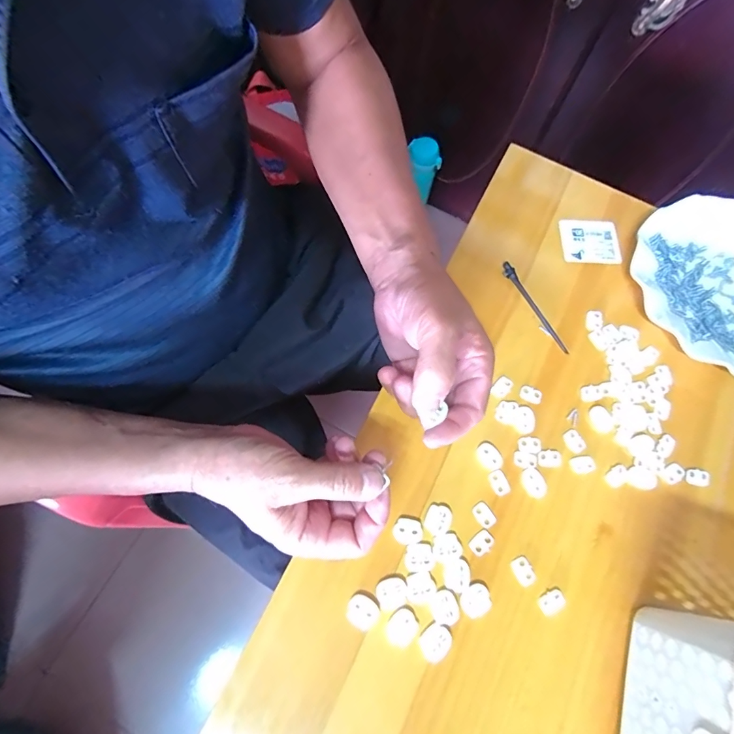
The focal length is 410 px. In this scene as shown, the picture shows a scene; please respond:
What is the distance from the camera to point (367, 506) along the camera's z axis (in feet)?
0.918

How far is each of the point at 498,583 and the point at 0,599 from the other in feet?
2.807

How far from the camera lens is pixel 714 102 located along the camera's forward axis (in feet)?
1.771

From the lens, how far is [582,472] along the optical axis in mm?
354

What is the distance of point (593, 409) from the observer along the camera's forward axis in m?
0.370

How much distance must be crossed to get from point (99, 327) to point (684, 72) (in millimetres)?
751

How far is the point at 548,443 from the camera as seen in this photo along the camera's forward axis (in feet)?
1.177

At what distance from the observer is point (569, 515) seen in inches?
13.50

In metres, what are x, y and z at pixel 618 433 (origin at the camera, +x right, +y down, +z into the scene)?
(0.222, 0.058, 0.366)

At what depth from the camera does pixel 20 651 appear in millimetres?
712

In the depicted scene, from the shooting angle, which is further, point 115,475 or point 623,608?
point 623,608

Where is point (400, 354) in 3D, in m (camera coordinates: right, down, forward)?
(0.026, -0.010, 0.322)

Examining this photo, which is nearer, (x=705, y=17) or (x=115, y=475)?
(x=115, y=475)

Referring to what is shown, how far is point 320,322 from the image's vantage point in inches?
16.76

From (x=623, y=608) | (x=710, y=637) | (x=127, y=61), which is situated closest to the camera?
(x=127, y=61)

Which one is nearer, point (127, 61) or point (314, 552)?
point (127, 61)

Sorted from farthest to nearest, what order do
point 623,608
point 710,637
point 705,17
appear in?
point 705,17
point 623,608
point 710,637

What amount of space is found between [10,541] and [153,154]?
2.873ft

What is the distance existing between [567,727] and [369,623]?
0.158 m

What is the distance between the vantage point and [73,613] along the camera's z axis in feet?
2.514

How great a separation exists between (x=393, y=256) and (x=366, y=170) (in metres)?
0.080

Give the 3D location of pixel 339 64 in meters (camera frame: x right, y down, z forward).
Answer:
(-0.022, -0.240, 0.329)

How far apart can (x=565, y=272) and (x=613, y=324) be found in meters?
0.068
